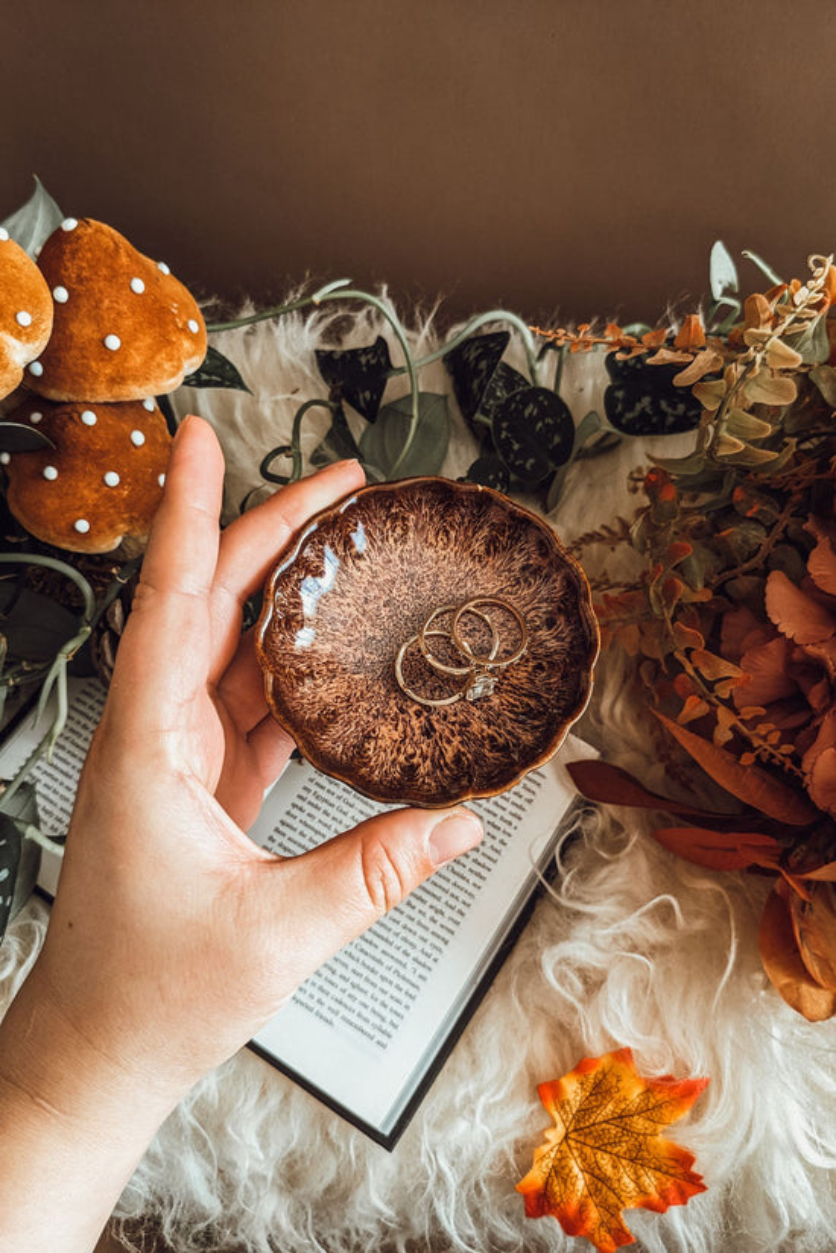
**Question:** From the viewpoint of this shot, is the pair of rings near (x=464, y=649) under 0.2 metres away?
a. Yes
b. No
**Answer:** b

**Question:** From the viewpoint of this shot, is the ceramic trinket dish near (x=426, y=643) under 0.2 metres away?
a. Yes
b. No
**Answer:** b

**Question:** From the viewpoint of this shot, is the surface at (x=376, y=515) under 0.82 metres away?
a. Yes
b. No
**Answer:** a

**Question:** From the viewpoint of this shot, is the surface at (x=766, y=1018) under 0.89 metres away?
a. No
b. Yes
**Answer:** b

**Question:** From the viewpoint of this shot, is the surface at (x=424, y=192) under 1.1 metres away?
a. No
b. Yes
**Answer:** b

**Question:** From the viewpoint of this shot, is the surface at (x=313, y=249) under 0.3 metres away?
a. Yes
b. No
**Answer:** b

